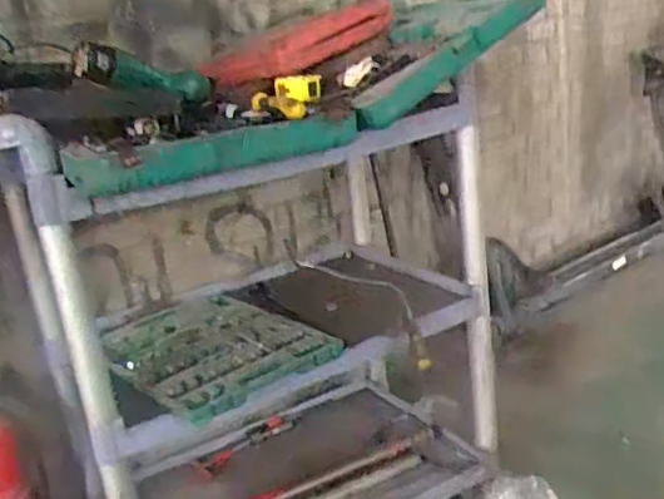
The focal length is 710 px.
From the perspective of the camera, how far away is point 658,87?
2.54 meters

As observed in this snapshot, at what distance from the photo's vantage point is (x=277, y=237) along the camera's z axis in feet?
5.50

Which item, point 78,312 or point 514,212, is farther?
point 514,212

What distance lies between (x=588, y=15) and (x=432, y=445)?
167.0 cm

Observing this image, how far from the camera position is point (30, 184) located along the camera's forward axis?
2.958 feet

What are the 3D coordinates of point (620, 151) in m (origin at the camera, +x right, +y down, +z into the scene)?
(1.040, -0.354, 2.544)

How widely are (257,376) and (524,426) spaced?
850 millimetres

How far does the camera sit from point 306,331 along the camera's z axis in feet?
3.71

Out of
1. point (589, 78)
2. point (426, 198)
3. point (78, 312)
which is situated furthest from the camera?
point (589, 78)

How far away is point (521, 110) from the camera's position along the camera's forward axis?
2.19m

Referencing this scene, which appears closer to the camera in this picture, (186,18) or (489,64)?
(186,18)

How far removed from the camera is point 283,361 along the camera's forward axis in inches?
42.03

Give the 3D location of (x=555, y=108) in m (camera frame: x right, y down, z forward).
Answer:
(0.732, -0.461, 2.311)

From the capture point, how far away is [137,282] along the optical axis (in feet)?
4.66

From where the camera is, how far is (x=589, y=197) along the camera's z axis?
8.106 feet

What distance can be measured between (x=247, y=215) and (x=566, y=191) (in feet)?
4.16

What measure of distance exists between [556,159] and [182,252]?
55.07 inches

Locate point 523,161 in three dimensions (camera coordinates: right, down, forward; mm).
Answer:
(600, -278, 2219)

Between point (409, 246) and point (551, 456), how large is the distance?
665mm

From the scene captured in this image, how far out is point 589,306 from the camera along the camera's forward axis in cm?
205.5

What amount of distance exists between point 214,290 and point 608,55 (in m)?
1.77

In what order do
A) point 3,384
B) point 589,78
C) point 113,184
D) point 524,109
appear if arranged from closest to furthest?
point 113,184 → point 3,384 → point 524,109 → point 589,78
